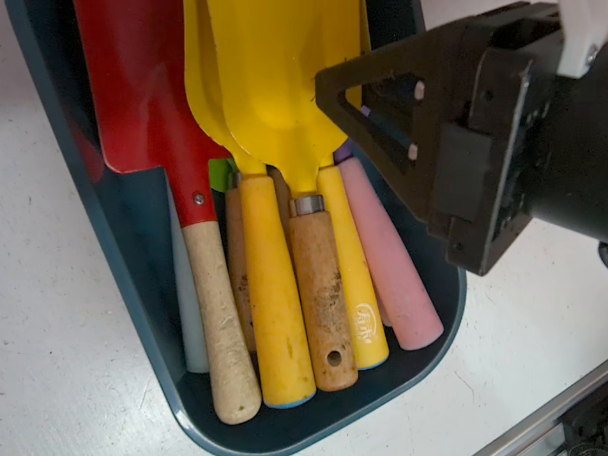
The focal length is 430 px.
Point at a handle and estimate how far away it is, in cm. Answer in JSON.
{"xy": [285, 369], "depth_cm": 19.7}
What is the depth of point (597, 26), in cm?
11.8
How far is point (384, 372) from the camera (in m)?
0.239
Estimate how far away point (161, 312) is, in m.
0.206
